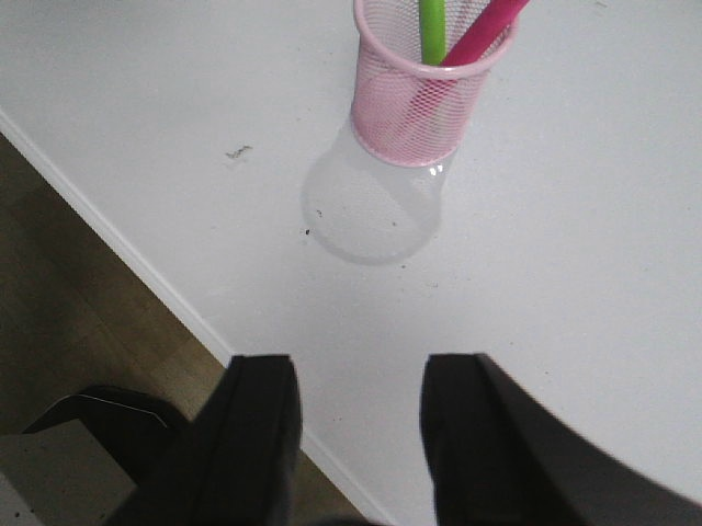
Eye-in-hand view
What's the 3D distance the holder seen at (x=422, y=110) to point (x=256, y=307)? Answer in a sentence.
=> It comes to 6 in.
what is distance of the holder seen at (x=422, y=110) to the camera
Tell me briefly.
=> Depth: 12 in.
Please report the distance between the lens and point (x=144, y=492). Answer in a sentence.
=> The camera is 3 in from point (x=144, y=492).
